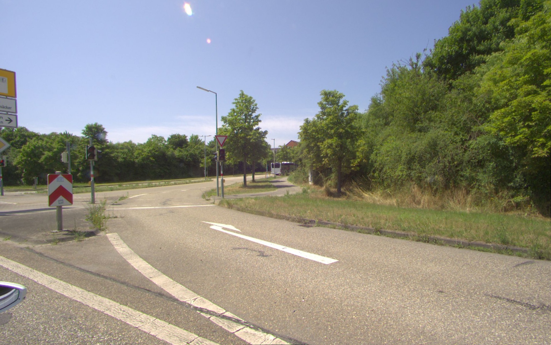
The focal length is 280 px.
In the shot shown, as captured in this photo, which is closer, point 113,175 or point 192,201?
point 192,201

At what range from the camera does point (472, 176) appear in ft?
38.8

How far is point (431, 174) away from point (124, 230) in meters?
12.8

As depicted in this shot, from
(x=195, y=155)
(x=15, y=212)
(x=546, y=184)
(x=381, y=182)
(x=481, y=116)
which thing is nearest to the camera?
(x=546, y=184)

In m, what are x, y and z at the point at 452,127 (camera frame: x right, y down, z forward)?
(8.74, -2.36, 13.89)

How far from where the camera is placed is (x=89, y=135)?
175 ft

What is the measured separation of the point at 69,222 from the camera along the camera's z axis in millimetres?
8437

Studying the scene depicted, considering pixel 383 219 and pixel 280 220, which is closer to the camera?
pixel 383 219

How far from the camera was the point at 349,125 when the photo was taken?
18.6m

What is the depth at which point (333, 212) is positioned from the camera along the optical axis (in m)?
10.0

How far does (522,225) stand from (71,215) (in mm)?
13938

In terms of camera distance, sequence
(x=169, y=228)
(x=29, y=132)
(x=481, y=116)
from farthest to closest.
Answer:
(x=29, y=132)
(x=481, y=116)
(x=169, y=228)

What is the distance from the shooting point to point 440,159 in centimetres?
1304

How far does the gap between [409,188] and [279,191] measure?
35.3 feet

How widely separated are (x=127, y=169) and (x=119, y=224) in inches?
2203

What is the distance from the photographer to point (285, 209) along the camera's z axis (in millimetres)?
10903

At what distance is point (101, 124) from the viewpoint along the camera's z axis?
178 feet

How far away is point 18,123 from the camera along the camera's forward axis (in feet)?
46.1

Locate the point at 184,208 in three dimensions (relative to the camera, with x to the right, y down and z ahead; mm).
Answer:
(-4313, 1400, 13241)

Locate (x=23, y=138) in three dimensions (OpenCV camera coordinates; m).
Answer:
(-46.83, -7.07, 52.31)

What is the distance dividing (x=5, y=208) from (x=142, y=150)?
52.4m

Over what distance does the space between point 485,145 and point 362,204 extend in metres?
5.37
